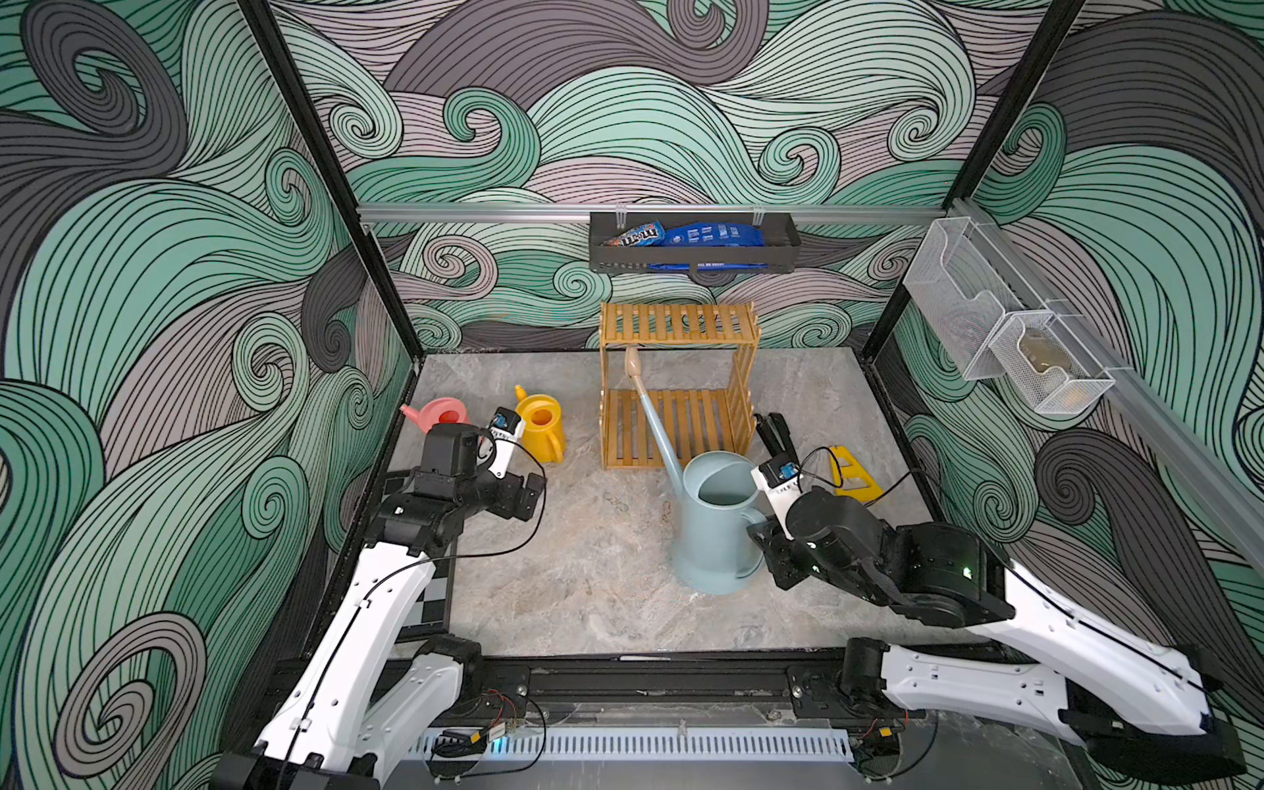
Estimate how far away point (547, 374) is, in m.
1.208
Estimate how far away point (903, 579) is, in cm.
44.8
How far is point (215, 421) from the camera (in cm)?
66.1
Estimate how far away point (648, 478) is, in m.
1.001
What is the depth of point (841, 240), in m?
1.045
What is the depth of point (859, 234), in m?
1.027
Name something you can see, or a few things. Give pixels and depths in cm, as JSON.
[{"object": "pink watering can", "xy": [443, 409], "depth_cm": 96.9}, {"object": "m&m candy packet", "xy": [652, 234], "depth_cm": 93.2}, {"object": "blue snack bag", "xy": [713, 233], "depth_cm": 93.4}]
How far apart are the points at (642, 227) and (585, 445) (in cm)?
47.2
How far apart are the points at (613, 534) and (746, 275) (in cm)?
65.3
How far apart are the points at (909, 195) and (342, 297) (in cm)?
115.5
